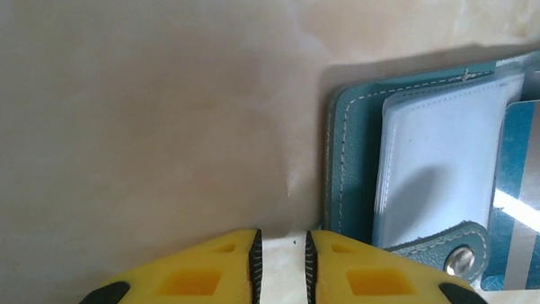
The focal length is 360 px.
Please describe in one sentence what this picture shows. Two yellow gripper fingers with black tips are positioned beside an open teal wallet with clear plastic sleeves, a metal snap and a card, on a beige surface.
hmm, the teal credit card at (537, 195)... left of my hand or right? Right
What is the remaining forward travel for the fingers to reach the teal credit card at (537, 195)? Around 1.2 inches
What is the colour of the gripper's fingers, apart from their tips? The gripper's fingers are yellow.
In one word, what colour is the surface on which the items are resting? Beige
